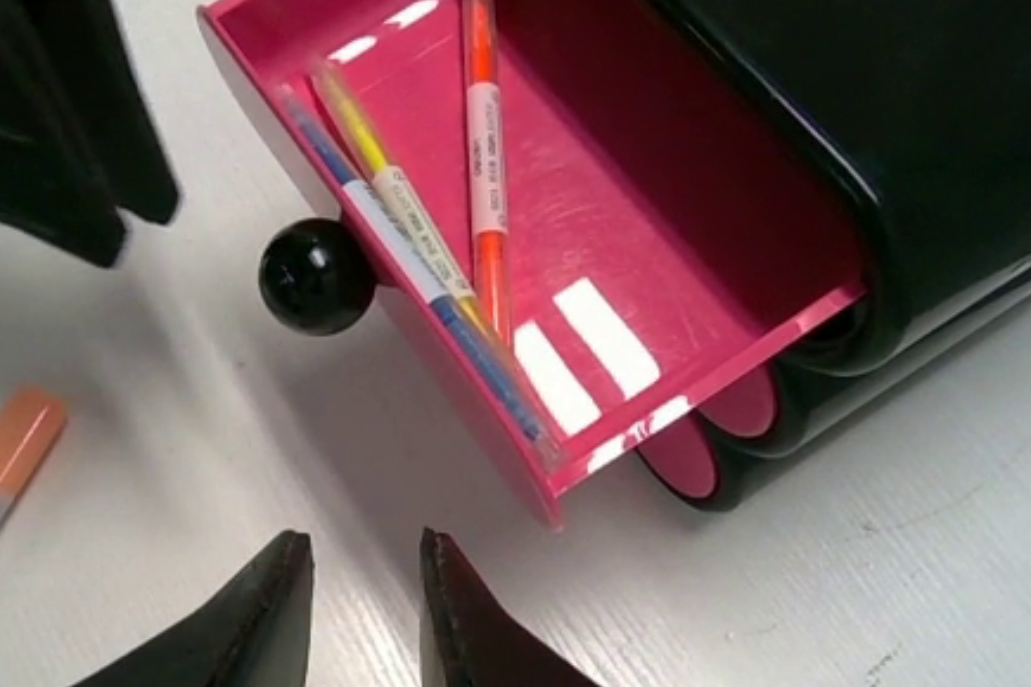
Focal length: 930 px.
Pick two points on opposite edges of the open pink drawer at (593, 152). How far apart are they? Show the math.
Actual size ~ 9.0 cm
Endpoints: (398, 289), (712, 71)
Size in the image = sqrt((712 - 398)**2 + (289 - 71)**2) = 382 px
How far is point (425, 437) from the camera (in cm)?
37.6
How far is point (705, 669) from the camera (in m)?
0.34
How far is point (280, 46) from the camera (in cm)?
27.5
